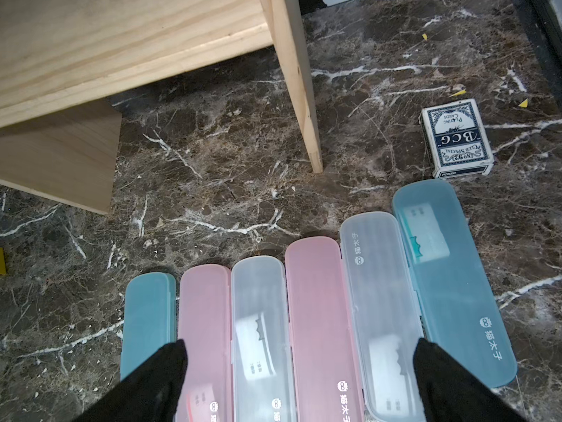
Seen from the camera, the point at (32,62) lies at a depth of 0.230 m.
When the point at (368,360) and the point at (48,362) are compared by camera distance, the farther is the point at (48,362).
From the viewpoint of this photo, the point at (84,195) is 0.411 m away.
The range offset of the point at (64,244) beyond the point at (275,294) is 0.142 m.
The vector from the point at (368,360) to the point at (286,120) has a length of 0.342 m.
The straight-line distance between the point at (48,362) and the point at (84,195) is 0.251 m.
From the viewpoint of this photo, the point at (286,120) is 0.398 m away.
